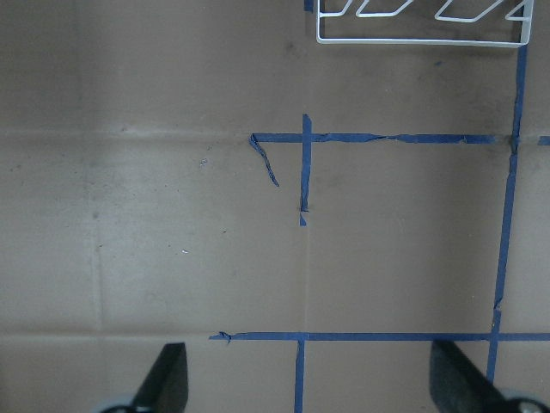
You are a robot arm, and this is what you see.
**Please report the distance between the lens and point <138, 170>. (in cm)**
45.6 cm

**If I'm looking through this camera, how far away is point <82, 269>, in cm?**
47.4 cm

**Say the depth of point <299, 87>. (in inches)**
17.5 in

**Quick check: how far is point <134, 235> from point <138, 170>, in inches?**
3.0 in

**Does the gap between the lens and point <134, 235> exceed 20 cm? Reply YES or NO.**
YES

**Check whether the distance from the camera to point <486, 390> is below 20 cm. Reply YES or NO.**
YES

